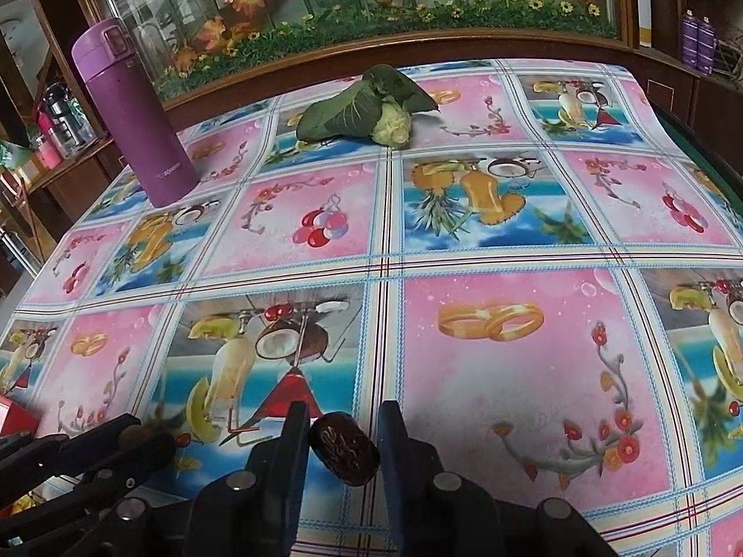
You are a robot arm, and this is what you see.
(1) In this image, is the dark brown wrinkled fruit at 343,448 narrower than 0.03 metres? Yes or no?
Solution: Yes
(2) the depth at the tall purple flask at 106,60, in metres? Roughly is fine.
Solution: 0.22 metres
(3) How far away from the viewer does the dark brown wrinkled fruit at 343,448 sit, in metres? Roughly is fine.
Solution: 0.12 metres
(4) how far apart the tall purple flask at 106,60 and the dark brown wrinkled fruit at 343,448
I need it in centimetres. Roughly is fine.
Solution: 38 centimetres
